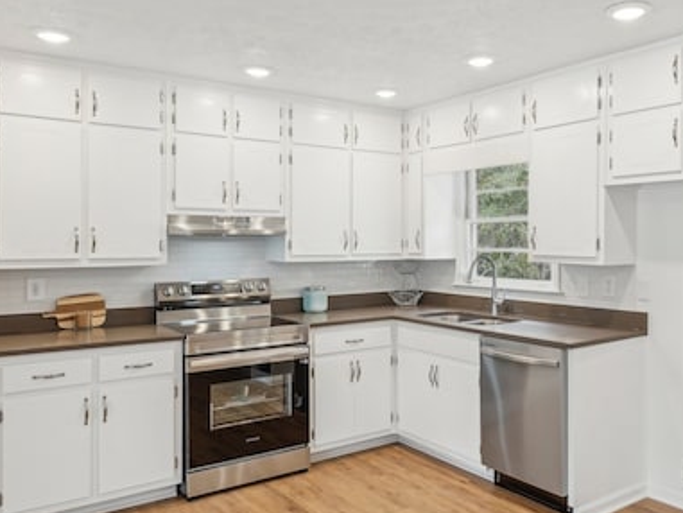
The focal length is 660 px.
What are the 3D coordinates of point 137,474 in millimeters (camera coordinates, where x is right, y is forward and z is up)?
(-1084, 3716, -1174)

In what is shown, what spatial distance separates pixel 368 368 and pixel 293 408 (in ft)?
2.02

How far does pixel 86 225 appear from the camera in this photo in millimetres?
3880

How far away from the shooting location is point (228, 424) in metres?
3.93

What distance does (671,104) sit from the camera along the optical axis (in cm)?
305

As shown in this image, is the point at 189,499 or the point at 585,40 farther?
the point at 189,499

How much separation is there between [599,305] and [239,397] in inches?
87.0

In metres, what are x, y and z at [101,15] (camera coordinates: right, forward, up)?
(-1.06, 3.08, 1.08)

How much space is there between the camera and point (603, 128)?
11.2ft

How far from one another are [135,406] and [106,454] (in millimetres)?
273

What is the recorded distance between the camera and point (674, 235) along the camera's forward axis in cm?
336

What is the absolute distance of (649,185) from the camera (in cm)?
348

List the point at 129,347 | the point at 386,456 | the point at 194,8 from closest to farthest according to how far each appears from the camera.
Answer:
the point at 194,8
the point at 129,347
the point at 386,456

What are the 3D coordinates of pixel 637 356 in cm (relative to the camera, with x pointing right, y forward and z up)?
(165, 349, -56)

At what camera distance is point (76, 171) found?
3.85 m

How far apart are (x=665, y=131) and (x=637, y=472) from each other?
6.16 feet

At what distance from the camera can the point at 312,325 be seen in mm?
4245

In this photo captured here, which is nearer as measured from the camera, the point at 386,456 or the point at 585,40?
the point at 585,40

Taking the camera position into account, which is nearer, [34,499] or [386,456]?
[34,499]

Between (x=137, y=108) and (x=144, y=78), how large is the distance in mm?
189

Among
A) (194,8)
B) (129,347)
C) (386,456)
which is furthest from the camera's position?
(386,456)

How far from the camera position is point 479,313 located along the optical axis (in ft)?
15.0

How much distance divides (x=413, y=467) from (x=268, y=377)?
110 cm
